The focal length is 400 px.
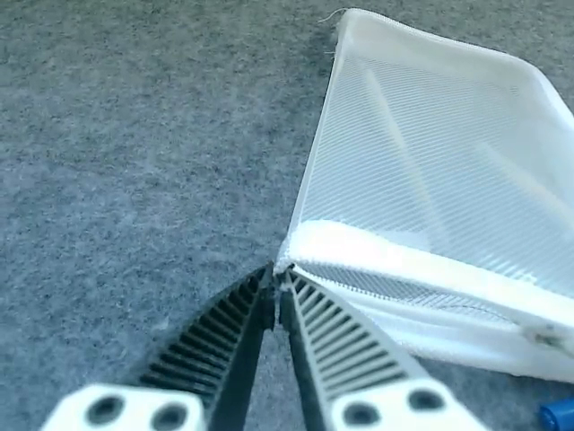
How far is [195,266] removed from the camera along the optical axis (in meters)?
0.227

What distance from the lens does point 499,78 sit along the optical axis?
0.285 meters

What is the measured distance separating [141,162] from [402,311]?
0.187 m

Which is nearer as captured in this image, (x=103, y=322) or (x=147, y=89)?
(x=103, y=322)

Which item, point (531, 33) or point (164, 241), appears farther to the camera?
point (531, 33)

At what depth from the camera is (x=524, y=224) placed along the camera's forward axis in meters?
0.219

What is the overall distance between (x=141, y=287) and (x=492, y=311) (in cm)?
17.1

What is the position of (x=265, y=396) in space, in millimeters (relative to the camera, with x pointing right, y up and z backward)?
(-11, -84, -190)

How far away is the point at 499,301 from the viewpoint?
0.152 metres

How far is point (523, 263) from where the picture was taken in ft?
0.681

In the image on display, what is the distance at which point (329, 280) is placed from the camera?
0.151 metres

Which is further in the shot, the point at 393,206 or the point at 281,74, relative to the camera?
the point at 281,74

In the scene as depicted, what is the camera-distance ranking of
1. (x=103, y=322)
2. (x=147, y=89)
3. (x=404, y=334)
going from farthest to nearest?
(x=147, y=89)
(x=103, y=322)
(x=404, y=334)

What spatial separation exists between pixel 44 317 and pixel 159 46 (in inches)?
8.39

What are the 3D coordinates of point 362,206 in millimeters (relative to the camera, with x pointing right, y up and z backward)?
(42, 5, -224)

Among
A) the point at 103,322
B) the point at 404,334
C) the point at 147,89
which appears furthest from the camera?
the point at 147,89

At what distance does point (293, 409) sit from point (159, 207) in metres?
0.137

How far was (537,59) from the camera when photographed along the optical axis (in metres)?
0.311

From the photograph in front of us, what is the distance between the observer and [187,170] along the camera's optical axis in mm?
259

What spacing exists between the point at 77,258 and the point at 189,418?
0.612 ft

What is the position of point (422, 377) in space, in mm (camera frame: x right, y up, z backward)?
(26, -31, -78)

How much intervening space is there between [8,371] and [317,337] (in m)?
0.177

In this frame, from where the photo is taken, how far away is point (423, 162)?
0.241 meters
